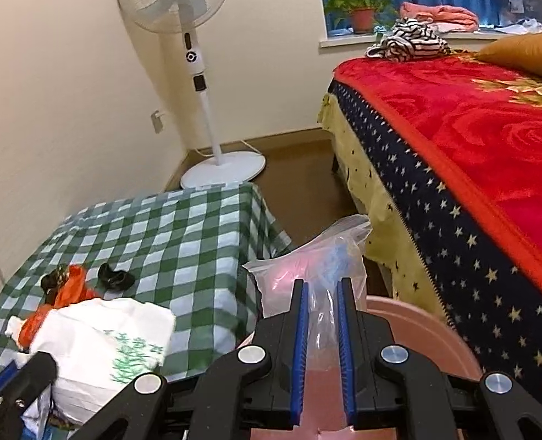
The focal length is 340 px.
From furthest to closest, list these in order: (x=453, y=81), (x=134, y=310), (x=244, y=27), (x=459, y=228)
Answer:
1. (x=244, y=27)
2. (x=453, y=81)
3. (x=459, y=228)
4. (x=134, y=310)

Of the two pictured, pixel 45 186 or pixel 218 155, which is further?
pixel 218 155

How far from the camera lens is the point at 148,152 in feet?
4.115

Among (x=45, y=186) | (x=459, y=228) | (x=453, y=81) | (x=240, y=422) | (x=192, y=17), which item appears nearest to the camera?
(x=240, y=422)

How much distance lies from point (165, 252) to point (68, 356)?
0.330 metres

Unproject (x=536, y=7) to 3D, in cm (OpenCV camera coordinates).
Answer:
(154.2, -130.0, 125.1)

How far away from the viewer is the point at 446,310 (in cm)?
30.3

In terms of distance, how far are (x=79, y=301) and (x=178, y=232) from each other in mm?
240

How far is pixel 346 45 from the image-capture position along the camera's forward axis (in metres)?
1.419

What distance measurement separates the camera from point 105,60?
3.105ft

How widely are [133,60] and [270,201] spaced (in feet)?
2.616

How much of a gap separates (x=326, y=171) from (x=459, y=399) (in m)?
1.401

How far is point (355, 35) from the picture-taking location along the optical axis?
58.91 inches

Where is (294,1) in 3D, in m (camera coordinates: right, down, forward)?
(0.073, -0.984, 1.296)

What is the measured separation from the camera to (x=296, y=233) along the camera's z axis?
3.677 feet

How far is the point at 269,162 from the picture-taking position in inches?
63.53

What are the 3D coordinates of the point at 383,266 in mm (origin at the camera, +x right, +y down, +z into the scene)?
(203, 86, 586)

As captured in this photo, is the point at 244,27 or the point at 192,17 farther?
the point at 244,27

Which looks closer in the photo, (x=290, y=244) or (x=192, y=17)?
(x=290, y=244)

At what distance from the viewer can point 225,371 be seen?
73 mm

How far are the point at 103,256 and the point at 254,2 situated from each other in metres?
1.295

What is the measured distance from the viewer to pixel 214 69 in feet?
4.780

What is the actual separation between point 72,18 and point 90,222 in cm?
62.5
